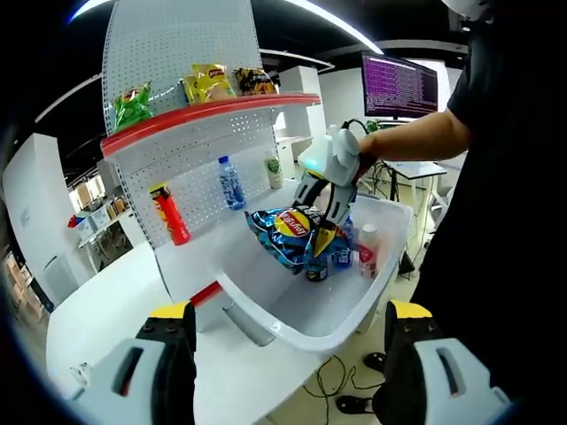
**Say the depth of point (266,226). Give it in cm. Number only.**
26.9

**which is nearer, point (195,296) or point (328,283)**
point (195,296)

**How much more depth does point (269,182) have than point (329,297), in cm? Number only.**
34.1

**What's the depth of point (329,283) in this frame, in cm? Number only.**
52.8

**Tell me if point (296,94) is nearer to the camera than 20 cm. Answer yes or no.**
no

